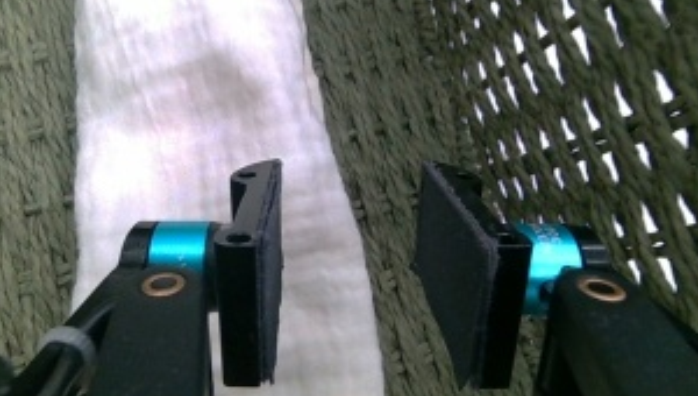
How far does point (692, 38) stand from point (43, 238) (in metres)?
0.164

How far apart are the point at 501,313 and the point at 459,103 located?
0.369 feet

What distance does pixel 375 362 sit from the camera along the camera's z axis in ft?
0.497

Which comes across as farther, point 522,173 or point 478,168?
point 478,168

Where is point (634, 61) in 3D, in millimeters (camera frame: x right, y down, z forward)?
(61, -29, 112)

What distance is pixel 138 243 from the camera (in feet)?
0.252

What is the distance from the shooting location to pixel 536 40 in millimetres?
137

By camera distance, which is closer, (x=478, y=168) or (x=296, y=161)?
(x=296, y=161)

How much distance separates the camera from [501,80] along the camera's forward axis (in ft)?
0.506

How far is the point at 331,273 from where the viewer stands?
0.151 m

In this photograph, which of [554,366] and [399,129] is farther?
[399,129]

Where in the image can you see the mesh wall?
(564,75)

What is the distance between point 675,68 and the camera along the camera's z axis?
0.342 ft

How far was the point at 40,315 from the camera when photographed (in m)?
0.137

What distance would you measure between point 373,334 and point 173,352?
10.2cm

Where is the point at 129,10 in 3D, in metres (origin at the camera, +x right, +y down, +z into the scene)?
(-0.063, -0.054, 0.138)

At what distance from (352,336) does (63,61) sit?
123 mm

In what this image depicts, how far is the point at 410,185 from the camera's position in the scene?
17.2 cm
